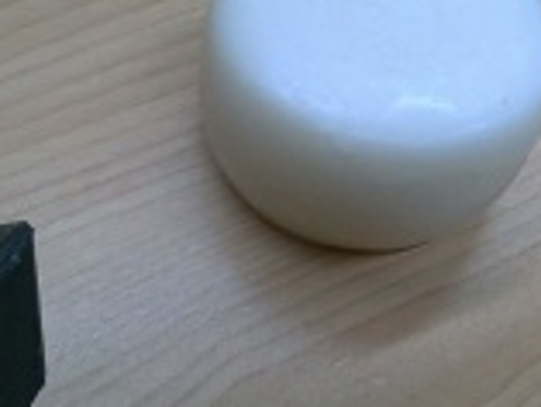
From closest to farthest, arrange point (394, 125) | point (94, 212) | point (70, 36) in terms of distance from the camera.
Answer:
1. point (394, 125)
2. point (94, 212)
3. point (70, 36)

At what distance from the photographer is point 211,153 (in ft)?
0.52

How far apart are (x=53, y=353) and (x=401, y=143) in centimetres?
7.1

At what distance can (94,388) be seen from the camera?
0.426 feet

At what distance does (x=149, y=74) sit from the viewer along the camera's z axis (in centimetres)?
16.7

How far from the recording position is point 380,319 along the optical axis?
0.14 metres

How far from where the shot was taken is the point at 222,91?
0.13 metres

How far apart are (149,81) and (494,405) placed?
97 mm

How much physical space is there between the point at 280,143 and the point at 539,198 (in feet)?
0.21

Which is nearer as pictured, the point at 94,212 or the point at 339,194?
the point at 339,194

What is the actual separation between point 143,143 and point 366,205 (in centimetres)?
5.4

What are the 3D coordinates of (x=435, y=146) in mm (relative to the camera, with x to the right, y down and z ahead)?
(27, -9, 122)

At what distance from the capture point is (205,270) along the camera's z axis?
0.14 meters

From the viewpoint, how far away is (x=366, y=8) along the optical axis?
0.13 metres

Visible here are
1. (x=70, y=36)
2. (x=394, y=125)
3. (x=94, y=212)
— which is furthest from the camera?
(x=70, y=36)

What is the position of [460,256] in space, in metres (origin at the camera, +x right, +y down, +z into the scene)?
(0.038, 0.011, 0.150)

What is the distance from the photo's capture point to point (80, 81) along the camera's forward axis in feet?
0.54

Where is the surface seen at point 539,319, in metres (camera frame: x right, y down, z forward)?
(0.051, 0.022, 0.144)

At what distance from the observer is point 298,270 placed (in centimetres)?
14.5

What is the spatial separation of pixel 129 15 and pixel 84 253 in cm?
6.3

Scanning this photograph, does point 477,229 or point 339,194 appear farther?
point 477,229

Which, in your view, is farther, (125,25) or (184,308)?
(125,25)

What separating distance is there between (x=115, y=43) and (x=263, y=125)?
0.06 m
